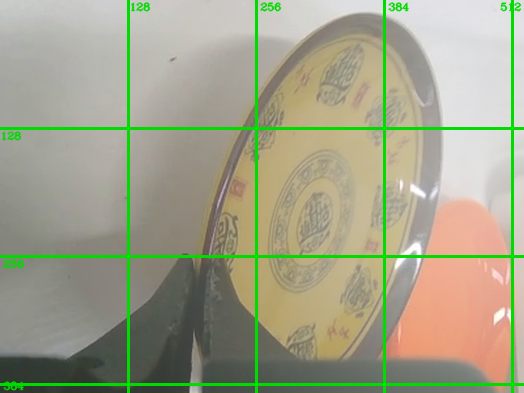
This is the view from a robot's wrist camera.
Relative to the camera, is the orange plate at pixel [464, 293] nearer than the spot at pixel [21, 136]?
No.
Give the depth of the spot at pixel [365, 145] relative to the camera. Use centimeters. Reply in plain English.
Around 19.9 centimeters.
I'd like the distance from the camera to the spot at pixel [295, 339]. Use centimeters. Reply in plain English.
I'd say 18.1 centimeters.
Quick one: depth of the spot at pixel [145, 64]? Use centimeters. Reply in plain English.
17.8 centimeters, roughly.
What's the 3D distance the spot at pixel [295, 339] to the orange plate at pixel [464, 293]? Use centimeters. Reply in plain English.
Roughly 19.5 centimeters in a straight line.
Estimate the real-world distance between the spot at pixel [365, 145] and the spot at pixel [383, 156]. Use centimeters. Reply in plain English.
Straight line: 0.9 centimeters.
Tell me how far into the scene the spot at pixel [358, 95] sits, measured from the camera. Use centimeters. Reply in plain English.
Around 19.3 centimeters.
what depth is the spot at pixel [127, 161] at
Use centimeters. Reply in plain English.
17.2 centimeters or so.
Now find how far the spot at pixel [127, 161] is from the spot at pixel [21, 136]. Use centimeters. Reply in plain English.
My estimate is 3.6 centimeters.
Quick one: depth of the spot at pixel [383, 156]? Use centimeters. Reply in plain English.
Its depth is about 20.1 centimeters.
